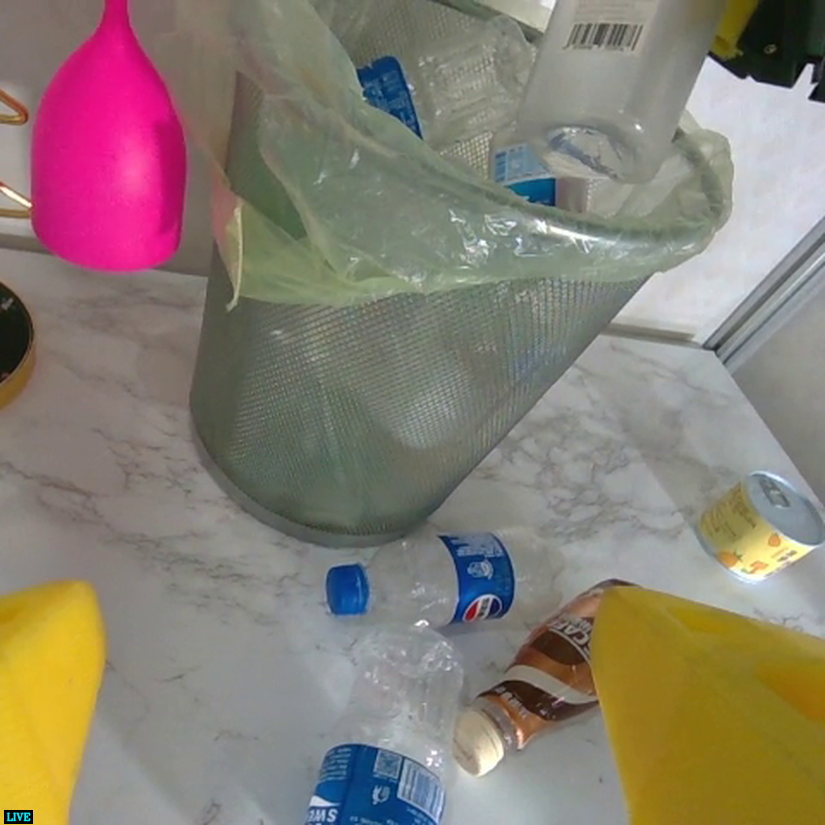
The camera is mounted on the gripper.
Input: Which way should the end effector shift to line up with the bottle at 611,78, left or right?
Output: Right.
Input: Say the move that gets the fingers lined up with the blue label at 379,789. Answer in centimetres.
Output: 1.4 cm to the right, then 23.3 cm down.
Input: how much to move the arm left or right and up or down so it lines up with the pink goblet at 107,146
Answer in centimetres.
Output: 11.8 cm to the left, then 2.4 cm up.
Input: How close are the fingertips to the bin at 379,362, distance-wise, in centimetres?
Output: About 24.0 cm.
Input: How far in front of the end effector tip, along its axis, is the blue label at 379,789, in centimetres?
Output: About 11.4 cm.
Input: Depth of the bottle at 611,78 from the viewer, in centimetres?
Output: About 28.5 cm.
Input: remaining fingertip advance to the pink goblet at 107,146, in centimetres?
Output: About 27.2 cm.
